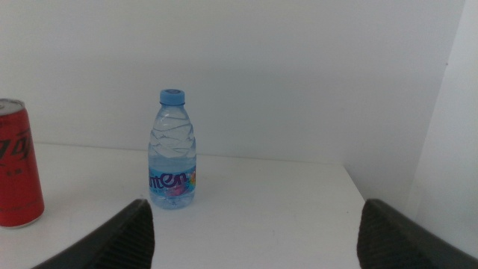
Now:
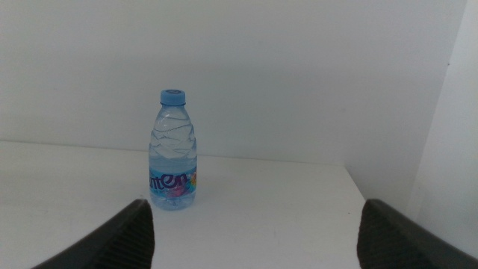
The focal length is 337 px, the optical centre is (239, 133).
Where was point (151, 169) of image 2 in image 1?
[151, 169]
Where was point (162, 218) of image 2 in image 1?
[162, 217]
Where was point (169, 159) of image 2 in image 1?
[169, 158]
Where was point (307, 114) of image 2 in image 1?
[306, 114]
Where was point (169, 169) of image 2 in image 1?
[168, 169]
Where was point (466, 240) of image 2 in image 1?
[464, 239]
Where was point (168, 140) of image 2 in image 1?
[167, 140]
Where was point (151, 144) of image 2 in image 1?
[151, 144]
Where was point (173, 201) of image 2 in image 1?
[172, 200]
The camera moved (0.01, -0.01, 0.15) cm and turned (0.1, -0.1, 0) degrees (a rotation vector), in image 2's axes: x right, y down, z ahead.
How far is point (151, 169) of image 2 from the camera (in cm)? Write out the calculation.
Same point in image 1: (151, 169)
Lens distortion: small
Without the rotation = (151, 169) rotated by (-0.1, 0.1, 0) degrees = (152, 170)
Parallax in x = 152 − 151 = 1 px, too small to triangulate
Estimated depth ≈ 45.9 cm
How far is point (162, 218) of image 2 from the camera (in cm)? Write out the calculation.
Same point in image 1: (162, 217)
Lens distortion: small
Without the rotation = (162, 217) rotated by (-0.1, 0.1, 0) degrees = (163, 218)
Parallax in x = 163 − 162 = 1 px, too small to triangulate
Estimated depth ≈ 44.8 cm
